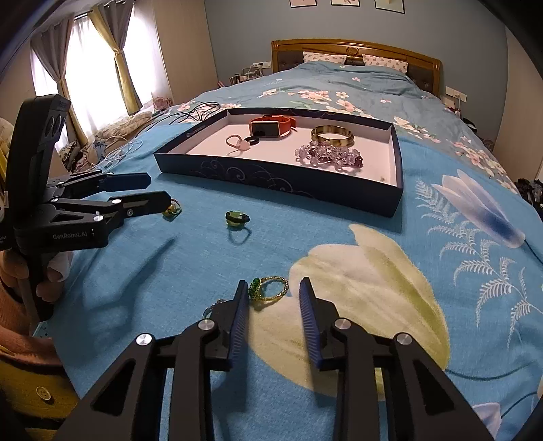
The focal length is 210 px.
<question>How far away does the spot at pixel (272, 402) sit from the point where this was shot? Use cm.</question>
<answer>8 centimeters</answer>
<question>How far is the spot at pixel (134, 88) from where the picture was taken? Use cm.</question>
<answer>155 centimeters</answer>
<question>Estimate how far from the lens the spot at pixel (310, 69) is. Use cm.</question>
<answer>140 centimeters</answer>
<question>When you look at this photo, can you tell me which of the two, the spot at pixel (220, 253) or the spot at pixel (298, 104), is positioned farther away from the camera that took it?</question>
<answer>the spot at pixel (298, 104)</answer>
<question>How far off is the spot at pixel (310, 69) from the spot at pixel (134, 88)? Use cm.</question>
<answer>195 centimeters</answer>
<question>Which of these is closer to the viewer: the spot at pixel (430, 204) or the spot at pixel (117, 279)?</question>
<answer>the spot at pixel (117, 279)</answer>
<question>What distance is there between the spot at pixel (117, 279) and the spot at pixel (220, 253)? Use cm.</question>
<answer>10 centimeters</answer>
